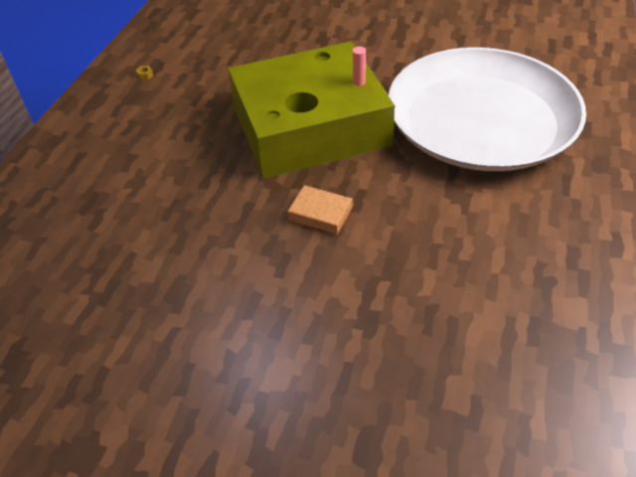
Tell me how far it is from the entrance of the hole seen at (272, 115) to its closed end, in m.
0.004
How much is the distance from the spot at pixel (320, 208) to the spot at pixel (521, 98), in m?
0.326
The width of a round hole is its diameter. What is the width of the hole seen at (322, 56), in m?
0.021
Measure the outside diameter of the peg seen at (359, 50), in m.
0.015
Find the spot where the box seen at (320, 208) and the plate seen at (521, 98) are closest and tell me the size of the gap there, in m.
0.105
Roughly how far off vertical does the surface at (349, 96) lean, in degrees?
90
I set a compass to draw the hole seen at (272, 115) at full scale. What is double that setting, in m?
0.017
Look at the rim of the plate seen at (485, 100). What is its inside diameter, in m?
0.227
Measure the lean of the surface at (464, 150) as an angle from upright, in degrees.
90
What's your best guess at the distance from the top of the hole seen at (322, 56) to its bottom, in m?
0.007
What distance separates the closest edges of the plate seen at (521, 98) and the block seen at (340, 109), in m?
0.004
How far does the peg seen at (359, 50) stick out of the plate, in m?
0.044
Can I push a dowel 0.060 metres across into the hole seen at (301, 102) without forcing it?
No.
